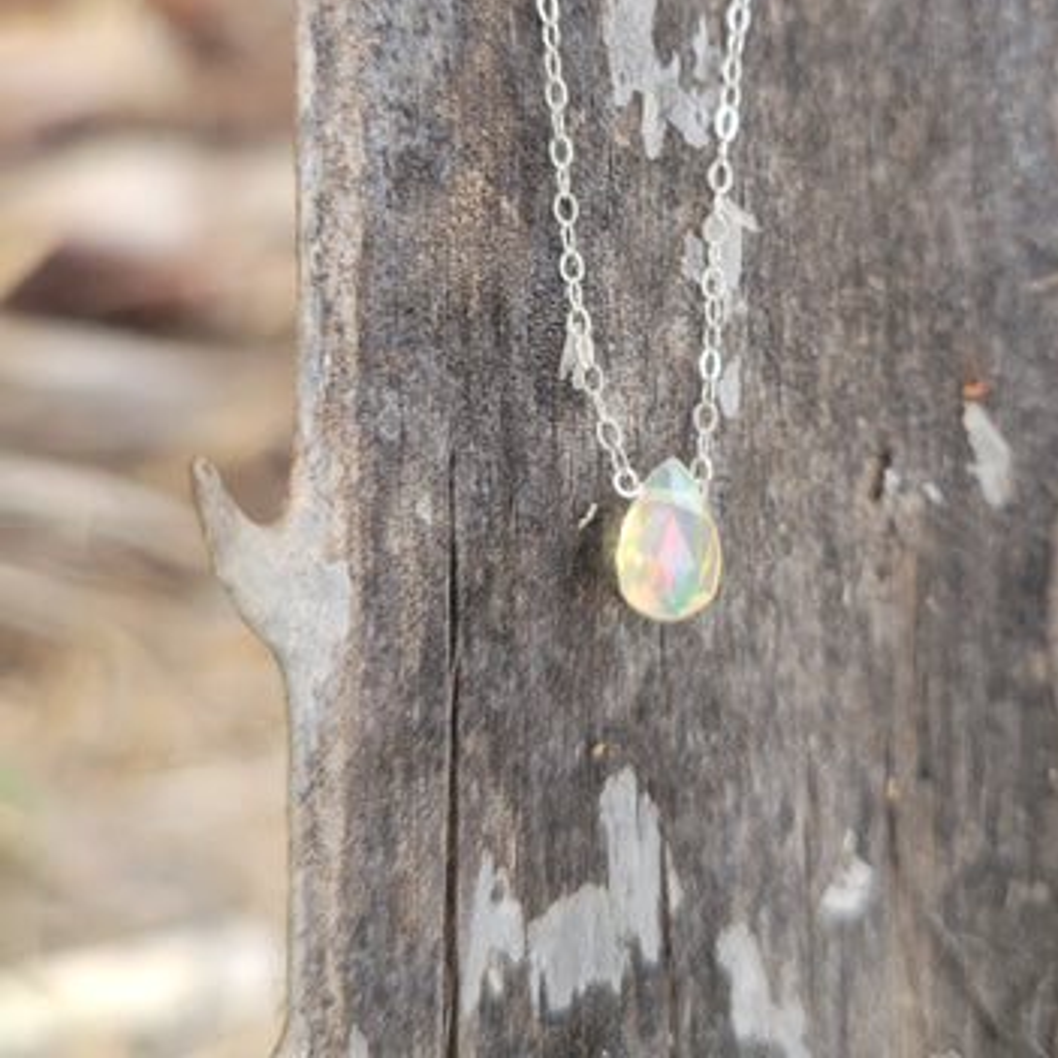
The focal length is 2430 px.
The span of the thorn on wood at x=236, y=553 along its longest direction is 11 mm.
The photo places the thorn on wood at x=236, y=553 at a depth of 131 mm.
